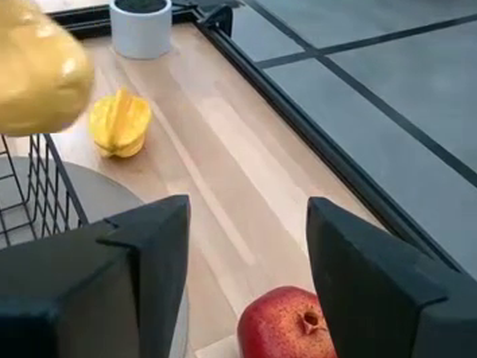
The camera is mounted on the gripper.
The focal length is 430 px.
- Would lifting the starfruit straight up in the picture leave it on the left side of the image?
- Yes
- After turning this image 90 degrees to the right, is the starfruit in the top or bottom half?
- Top
